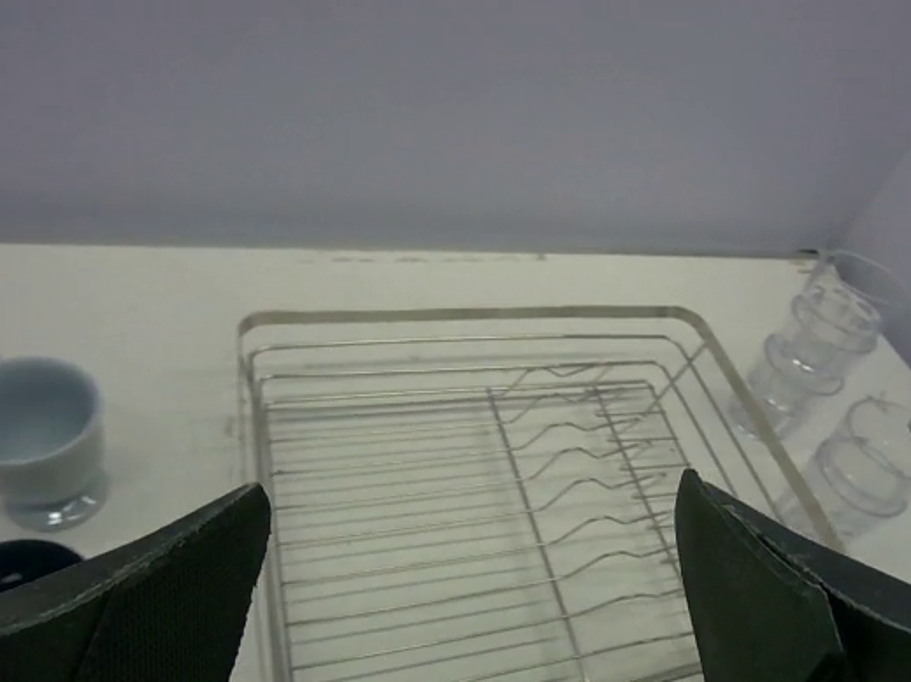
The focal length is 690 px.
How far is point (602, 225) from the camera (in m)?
0.858
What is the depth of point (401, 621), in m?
0.488
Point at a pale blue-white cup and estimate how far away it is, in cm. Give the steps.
Pixel: (20, 421)
Edges: (23, 358), (23, 526)
Span in the image = 526 - 358 = 168 px
Physical span ≈ 11.6 cm
Depth = focal length · physical span / span in the image = 690 · 11.6 / 168 = 47.6 cm
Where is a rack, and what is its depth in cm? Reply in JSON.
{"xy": [469, 470], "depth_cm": 58.6}
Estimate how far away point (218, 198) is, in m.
0.684
